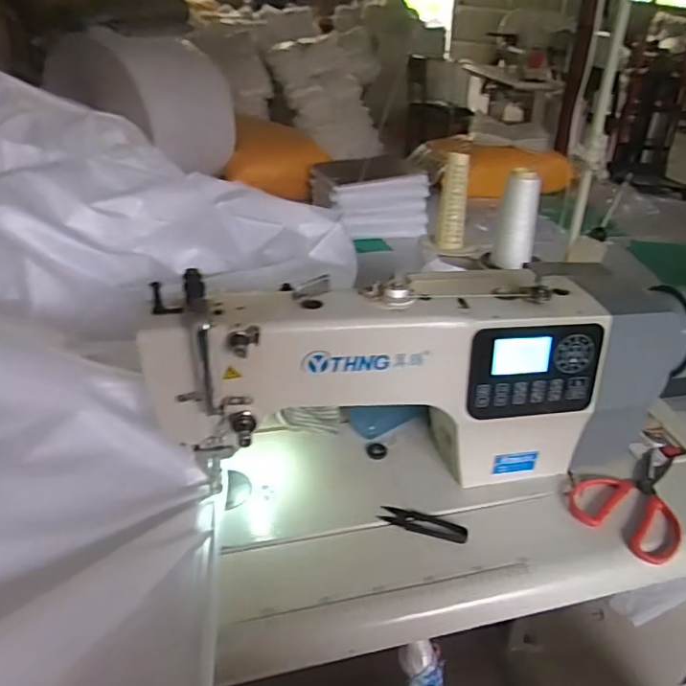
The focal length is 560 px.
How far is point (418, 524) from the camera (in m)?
0.61
